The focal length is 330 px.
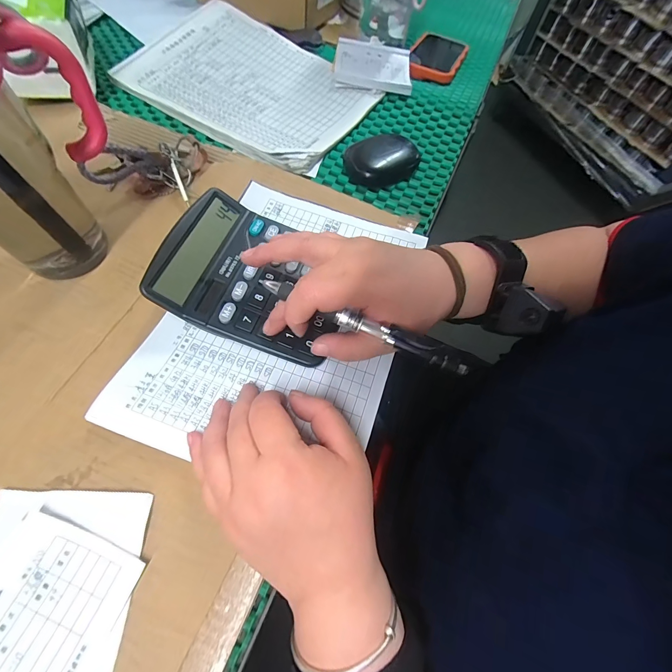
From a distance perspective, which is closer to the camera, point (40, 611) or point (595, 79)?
point (40, 611)

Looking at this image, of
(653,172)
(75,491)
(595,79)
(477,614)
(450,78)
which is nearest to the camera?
(477,614)

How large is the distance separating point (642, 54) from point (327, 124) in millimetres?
2257

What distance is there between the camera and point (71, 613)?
19.1cm

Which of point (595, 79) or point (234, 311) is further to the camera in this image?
point (595, 79)

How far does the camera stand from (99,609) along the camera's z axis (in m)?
0.19

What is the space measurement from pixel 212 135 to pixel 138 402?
0.33m

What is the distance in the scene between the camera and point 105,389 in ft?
0.77

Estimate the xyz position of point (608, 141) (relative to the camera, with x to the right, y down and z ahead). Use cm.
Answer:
(146.6, -104.7, 177.3)

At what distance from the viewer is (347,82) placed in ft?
1.47

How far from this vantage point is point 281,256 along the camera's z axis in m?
0.23

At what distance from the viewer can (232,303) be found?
25.4cm

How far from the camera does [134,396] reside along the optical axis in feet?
0.77

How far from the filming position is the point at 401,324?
0.22 metres

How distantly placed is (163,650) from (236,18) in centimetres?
71.2

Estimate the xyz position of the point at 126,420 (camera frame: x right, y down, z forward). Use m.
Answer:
(-0.145, 0.058, 0.228)

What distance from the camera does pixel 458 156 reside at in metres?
0.42

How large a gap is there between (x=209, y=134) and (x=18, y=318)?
11.20 inches

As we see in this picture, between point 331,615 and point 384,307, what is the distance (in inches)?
6.84

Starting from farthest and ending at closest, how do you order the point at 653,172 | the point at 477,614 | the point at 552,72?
1. the point at 552,72
2. the point at 653,172
3. the point at 477,614

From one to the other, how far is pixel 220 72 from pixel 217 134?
0.13m

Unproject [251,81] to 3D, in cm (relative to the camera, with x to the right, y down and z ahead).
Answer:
(-11.4, -34.4, 44.6)

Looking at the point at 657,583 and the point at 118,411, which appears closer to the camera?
the point at 657,583
